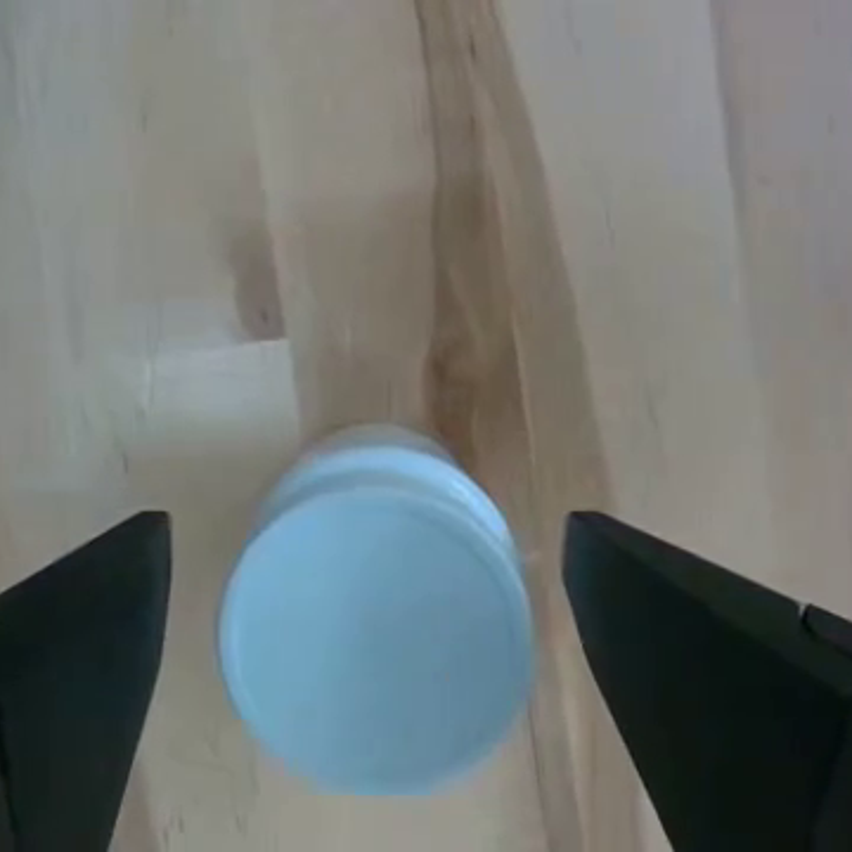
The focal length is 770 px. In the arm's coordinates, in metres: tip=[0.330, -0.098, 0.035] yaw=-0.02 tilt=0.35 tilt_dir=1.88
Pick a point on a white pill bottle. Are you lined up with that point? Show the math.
White pill bottle: pixel (375, 607)
Where the gripper would land: (388, 550)
Gap right in the image: about -0.001 m
Gap up in the image: about -0.001 m
Image right, in the arm's axes = (cos(yaw), sin(yaw)) = (cos(-0.02), sin(-0.02)) = (1.000, -0.020)
Image up, in the arm's axes = (-sin(yaw), cos(yaw)) = (0.020, 1.000)
Move = gap right * image right + gap up * image up = -0.001 * (1.000, -0.020) + (-0.001) * (0.020, 1.000) = (-0.001, -0.001) m
Goal = tip + move = (0.330, -0.098) + (-0.001, -0.001) = (0.329, -0.099) m
Length of the move = sqrt((-0.001)^2 + (-0.001)^2) = 0.001 m
Lined up (within 0.02 m)? 0.001 < 0.02, so yes
